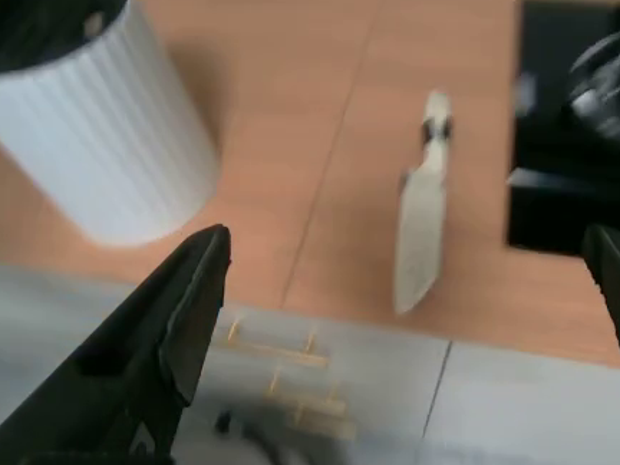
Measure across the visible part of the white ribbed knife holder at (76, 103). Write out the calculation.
Physical span: about 14.5 cm
Edge pixels: (16, 161), (153, 30)
Span in the image = sqrt((153 - 16)^2 + (161 - 30)^2) = 190 px
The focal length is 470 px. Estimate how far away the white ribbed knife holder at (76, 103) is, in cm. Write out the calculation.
Distance = focal length * physical span / span in the image = 470 * 14.5 / 190 = 35.9 cm
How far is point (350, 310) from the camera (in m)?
0.424
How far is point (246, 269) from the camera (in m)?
0.447
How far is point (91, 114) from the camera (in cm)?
34.1
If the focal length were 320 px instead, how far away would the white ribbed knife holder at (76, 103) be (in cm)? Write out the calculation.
Distance = focal length * physical span / span in the image = 320 * 14.5 / 190 = 24.4 cm
